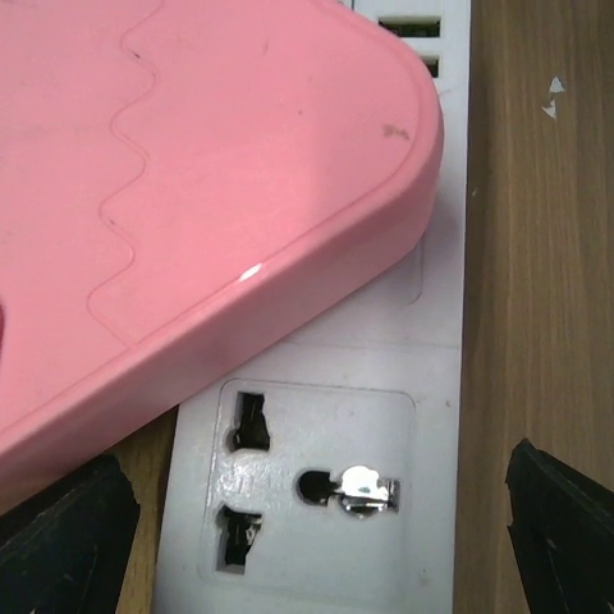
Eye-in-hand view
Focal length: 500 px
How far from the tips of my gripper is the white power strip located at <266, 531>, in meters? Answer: approximately 0.013 meters
